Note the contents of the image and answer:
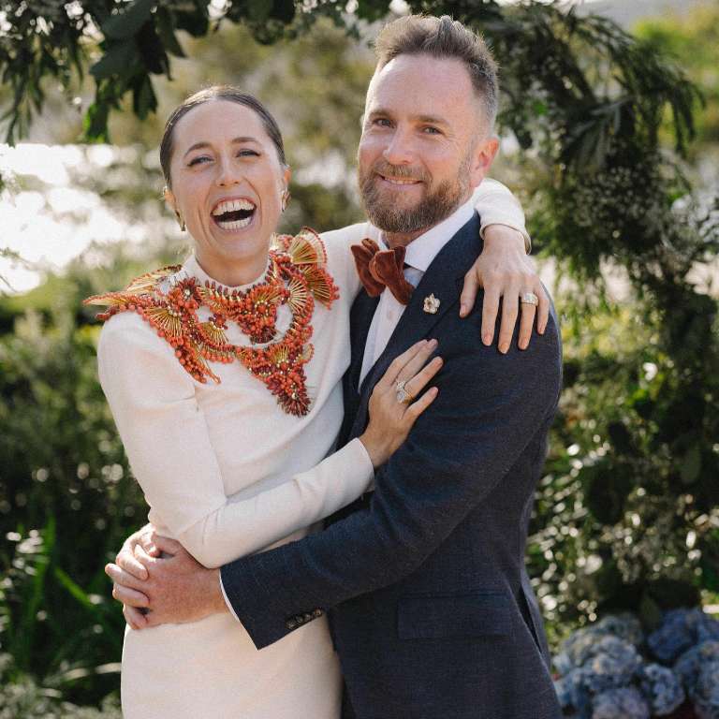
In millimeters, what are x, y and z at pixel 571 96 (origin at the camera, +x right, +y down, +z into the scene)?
(605, -749, 2730)

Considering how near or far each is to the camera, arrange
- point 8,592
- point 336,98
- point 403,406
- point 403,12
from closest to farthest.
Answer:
point 403,406
point 403,12
point 8,592
point 336,98

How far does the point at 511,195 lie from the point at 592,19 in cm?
80

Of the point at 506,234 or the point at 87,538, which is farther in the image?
the point at 87,538

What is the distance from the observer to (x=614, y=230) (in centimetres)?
276

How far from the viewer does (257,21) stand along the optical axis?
231 cm

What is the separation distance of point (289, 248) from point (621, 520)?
4.42 feet

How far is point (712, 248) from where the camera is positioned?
106 inches

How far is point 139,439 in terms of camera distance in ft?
5.95

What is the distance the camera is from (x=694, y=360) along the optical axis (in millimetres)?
2713

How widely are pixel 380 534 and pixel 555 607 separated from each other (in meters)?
1.52

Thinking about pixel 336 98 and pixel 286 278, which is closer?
pixel 286 278

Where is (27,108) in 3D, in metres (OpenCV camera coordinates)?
(-0.93, -0.71, 2.70)

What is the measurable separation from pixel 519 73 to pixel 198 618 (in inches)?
67.6

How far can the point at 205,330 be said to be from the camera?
1917mm

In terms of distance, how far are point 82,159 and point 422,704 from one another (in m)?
6.68

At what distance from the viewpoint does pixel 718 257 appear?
2791mm

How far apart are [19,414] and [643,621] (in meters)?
2.84

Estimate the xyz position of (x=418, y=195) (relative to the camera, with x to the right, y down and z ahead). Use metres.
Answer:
(0.12, -0.34, 2.01)

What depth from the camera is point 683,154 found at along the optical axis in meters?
2.81

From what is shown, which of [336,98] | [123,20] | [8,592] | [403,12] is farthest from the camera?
[336,98]

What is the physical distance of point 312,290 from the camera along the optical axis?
83.2 inches

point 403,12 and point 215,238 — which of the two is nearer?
point 215,238
